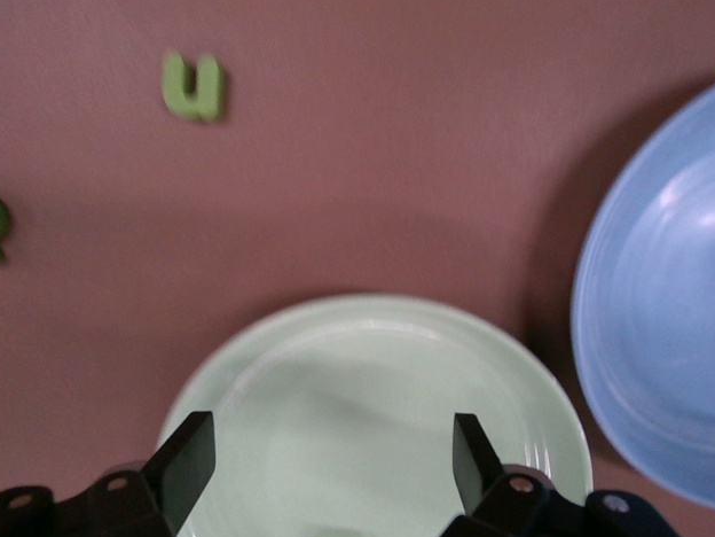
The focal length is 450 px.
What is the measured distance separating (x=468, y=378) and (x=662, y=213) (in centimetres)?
11.3

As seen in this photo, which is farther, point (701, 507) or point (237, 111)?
point (701, 507)

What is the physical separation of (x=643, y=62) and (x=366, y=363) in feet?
0.587

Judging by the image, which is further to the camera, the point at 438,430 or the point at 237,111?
the point at 438,430

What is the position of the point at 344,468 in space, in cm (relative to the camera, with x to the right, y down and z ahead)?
(-0.7, 9.9, 21.8)

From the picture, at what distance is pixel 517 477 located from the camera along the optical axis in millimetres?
108

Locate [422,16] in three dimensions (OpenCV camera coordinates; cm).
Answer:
(2.7, -10.6, 18.7)

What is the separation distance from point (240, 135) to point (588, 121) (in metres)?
0.153

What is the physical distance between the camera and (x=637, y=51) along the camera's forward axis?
188mm

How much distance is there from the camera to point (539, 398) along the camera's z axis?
0.640 ft

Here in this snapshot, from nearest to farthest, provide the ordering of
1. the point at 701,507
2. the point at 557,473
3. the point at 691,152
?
1. the point at 691,152
2. the point at 557,473
3. the point at 701,507

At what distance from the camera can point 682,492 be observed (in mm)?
193

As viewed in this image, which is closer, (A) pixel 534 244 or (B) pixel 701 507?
(A) pixel 534 244

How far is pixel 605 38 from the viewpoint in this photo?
187 millimetres

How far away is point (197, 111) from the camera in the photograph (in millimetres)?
187

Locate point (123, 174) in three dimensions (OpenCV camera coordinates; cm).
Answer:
(-10.5, -4.2, 19.9)

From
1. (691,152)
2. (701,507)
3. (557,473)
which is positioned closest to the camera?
(691,152)

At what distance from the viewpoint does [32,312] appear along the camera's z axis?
21.0 cm

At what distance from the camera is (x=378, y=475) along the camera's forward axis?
21.9 centimetres

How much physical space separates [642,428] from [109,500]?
0.218m

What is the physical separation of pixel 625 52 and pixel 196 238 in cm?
20.4

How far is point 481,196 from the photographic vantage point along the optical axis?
19.9 centimetres

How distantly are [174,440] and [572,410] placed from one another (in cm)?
15.7
